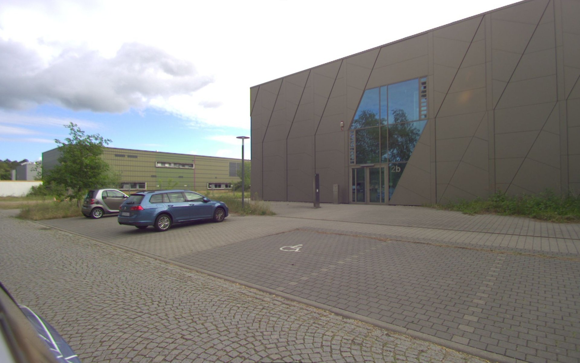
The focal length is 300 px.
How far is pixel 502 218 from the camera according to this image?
37.8ft

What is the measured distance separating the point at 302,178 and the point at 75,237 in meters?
15.4

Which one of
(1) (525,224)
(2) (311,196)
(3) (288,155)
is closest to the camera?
(1) (525,224)

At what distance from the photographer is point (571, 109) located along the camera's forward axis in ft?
43.9

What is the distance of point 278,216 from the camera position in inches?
576

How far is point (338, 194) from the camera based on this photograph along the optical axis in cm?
2021

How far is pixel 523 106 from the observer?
14.5m

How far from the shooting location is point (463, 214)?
503 inches

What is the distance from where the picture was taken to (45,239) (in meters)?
9.40

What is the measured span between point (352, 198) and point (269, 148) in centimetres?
862

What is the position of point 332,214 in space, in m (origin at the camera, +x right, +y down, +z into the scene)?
(2.30, 1.61, 14.65)

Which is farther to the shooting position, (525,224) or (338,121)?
(338,121)

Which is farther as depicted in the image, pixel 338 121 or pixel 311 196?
pixel 311 196

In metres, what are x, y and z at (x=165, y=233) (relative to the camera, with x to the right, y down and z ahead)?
(-4.23, 1.81, 10.63)

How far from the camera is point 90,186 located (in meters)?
19.0

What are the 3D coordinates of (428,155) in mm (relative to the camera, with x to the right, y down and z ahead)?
(8149, -1395, 17182)

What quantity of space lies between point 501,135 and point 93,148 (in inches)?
918

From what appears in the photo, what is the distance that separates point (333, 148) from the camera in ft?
69.7

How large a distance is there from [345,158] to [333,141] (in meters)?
1.57

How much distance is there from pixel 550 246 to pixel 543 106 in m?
10.2

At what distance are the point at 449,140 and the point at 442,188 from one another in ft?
8.54

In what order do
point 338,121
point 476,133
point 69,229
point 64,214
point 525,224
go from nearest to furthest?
1. point 525,224
2. point 69,229
3. point 476,133
4. point 64,214
5. point 338,121

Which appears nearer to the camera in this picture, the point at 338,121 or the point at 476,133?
the point at 476,133
